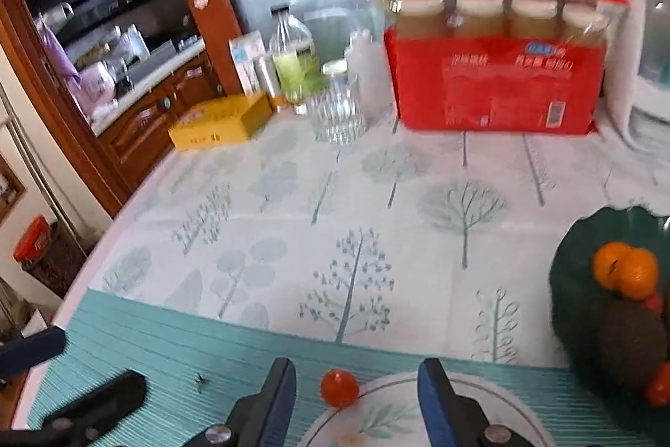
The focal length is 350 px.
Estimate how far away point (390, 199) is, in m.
0.382
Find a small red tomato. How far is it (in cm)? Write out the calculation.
Pixel: (339, 387)
Opposite edges: (324, 374), (353, 403)
Size in pixels = √((353 − 324)² + (403 − 374)²) = 41 px
True size ≈ 3.0 cm
Depth = focal length × true size ÷ size in pixels = 350 × 3.0 ÷ 41 = 25.6 cm
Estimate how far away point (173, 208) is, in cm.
47.1
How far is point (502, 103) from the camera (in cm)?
38.3
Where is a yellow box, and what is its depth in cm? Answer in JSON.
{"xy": [220, 127], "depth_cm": 52.9}
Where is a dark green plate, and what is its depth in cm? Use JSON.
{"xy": [579, 248], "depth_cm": 27.0}
